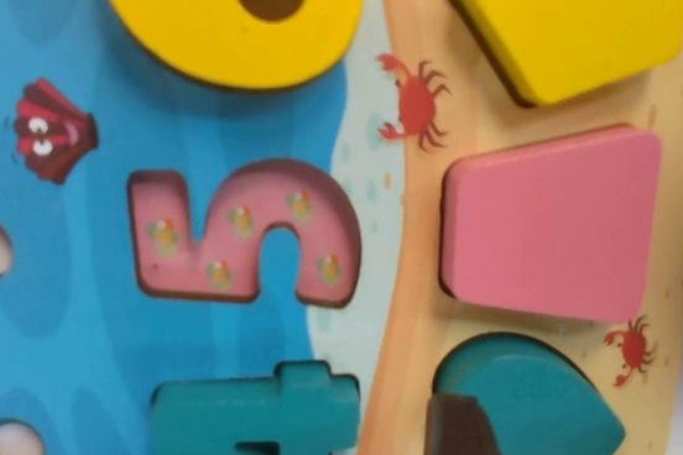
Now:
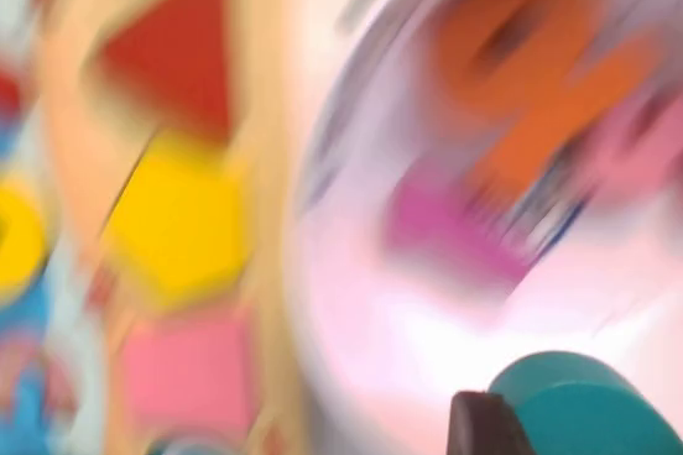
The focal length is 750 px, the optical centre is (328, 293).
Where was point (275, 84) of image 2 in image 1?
out of view
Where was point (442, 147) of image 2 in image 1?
out of view
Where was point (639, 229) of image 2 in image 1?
out of view
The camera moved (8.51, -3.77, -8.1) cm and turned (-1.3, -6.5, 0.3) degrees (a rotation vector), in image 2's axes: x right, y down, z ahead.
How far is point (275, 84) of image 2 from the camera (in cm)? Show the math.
Same point in image 1: out of view, so can't triangulate
Estimated depth ≈ 18.1 cm
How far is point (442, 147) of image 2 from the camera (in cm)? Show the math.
Same point in image 1: out of view, so can't triangulate
Estimated depth ≈ 18.3 cm
